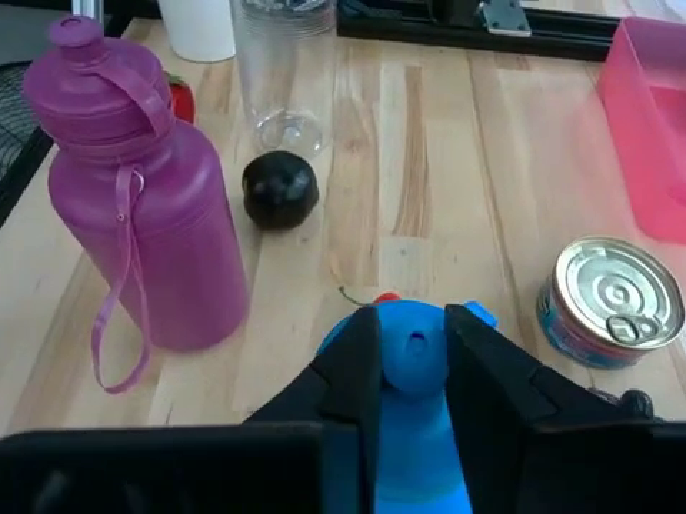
Relative to the camera, is the dark fruit at <280, 189> farther off than the spot at <196, 36>? Reply YES or NO. NO
Please compare the spot at <325, 166> and the spot at <303, 187> and say which is nearer to the camera. Use a full sentence. Comparing the spot at <325, 166> and the spot at <303, 187>, the smaller distance from the camera belongs to the spot at <303, 187>.
In this picture, how far from the camera is the spot at <147, 209>? A rough figure will do. Use a full sentence. The spot at <147, 209> has a depth from the camera of 20 cm.
